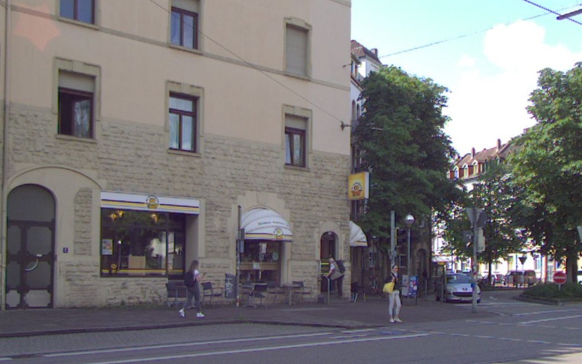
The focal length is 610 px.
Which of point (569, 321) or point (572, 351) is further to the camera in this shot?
point (569, 321)

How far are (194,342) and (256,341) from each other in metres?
1.31

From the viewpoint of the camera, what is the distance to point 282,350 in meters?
10.9

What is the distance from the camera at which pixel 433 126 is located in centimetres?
4711

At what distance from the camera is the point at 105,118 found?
19.5 meters

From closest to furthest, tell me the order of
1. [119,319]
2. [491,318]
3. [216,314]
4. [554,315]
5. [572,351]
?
[572,351], [119,319], [216,314], [491,318], [554,315]

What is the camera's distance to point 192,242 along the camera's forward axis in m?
21.3

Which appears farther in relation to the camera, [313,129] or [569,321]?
[313,129]

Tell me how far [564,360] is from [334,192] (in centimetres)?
1615

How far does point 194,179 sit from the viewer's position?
21.3 m

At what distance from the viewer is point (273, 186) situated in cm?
2346

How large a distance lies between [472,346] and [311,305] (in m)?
9.59

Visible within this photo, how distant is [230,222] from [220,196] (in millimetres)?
974

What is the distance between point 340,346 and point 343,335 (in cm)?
239

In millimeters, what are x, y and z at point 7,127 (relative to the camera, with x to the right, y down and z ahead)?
(-8230, -1538, 17537)

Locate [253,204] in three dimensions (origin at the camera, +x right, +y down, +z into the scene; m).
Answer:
(-1.42, 0.80, 23.04)

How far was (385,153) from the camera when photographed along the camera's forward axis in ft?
112

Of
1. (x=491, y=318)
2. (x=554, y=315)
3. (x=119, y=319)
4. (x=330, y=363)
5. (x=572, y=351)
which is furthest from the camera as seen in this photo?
(x=554, y=315)

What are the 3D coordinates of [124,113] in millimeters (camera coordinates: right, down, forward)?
(-5438, -2126, 19991)

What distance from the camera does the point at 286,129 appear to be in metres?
24.9

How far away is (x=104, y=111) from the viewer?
1954 cm

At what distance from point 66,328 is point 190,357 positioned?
5130 millimetres

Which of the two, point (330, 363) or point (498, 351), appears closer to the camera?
point (330, 363)
